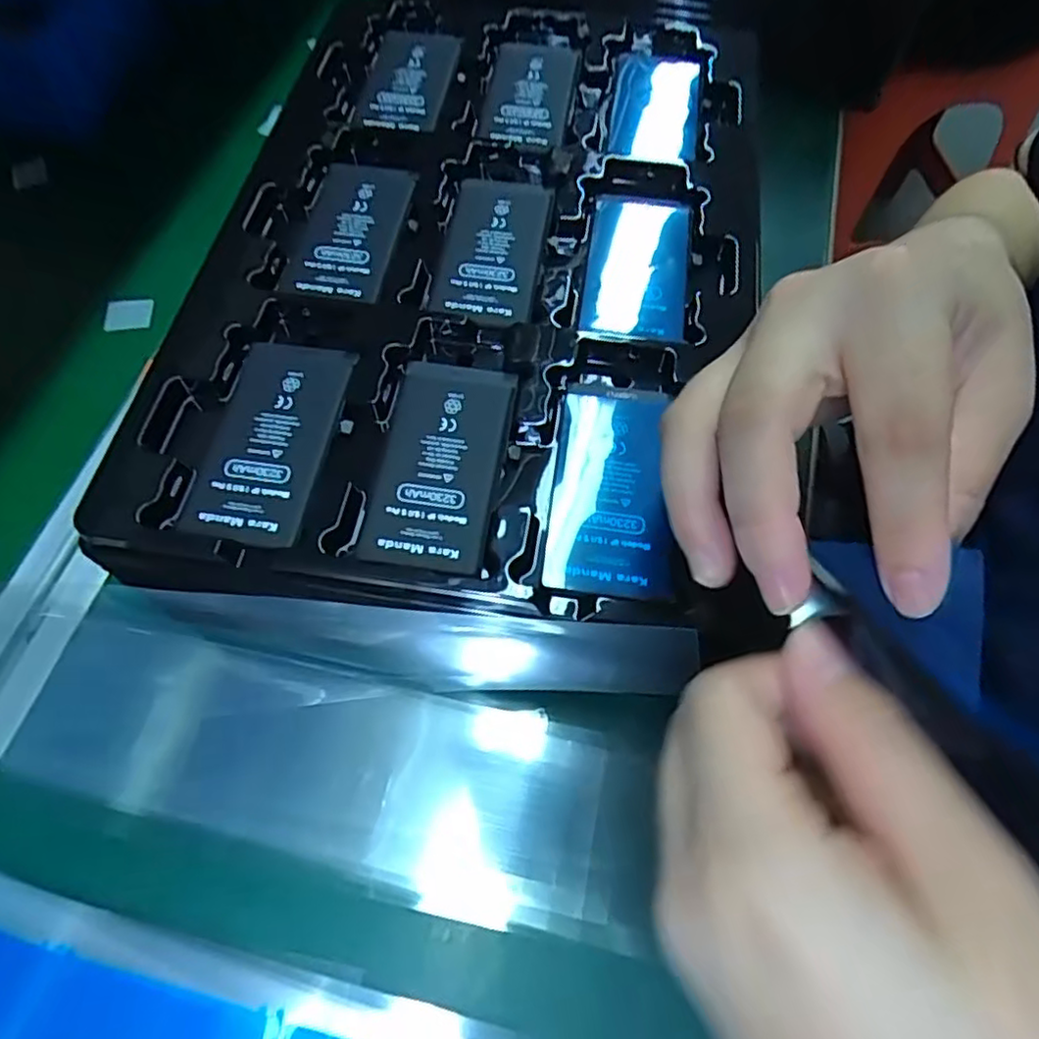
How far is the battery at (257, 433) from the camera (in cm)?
24.4
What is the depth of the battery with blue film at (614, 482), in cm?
23.5
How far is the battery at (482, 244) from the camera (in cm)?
28.6
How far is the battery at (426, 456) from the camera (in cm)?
23.8
